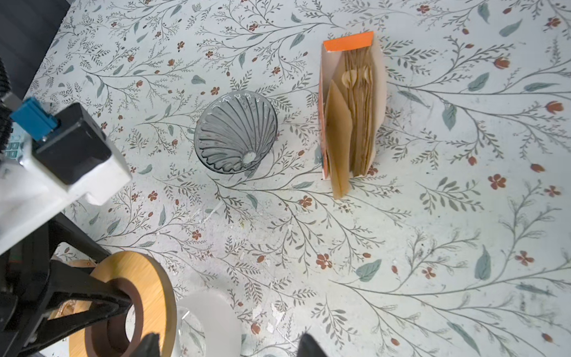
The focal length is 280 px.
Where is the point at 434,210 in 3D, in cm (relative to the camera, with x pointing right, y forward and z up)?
(16.7, 36.6, -3.6)

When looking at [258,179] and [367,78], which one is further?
[258,179]

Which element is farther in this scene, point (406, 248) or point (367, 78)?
point (406, 248)

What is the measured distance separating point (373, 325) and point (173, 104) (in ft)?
1.434

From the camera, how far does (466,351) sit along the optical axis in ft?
1.034

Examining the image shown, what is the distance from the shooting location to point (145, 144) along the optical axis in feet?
1.513

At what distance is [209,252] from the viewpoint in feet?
1.250

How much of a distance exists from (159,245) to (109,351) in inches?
8.83

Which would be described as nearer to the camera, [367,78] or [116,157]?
[116,157]

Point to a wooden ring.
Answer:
[119,323]

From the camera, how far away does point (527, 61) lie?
414 mm

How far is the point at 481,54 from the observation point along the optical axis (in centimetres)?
42.6

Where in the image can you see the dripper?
(235, 137)

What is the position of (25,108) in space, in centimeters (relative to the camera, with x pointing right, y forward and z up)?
(-12.5, 11.3, 3.2)

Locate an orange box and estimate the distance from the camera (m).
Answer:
[352,120], 0.339 m

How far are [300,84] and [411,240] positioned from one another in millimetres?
258

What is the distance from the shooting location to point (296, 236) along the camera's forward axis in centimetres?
37.4

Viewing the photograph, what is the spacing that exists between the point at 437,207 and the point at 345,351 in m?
0.188

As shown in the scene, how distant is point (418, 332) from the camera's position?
0.324m

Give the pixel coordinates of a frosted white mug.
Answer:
(210, 331)

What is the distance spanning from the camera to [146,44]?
546 millimetres
